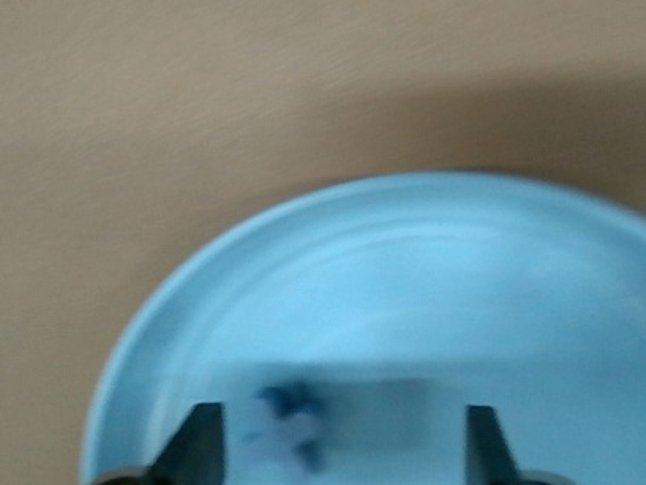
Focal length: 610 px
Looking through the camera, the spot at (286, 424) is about 0.180 m away.
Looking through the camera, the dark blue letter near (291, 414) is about 0.180 m away.
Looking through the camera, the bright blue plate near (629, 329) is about 0.157 m away.
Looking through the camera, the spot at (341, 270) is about 0.171 m away.
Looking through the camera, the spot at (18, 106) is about 0.189 m away.
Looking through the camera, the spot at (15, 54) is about 0.186 m away.
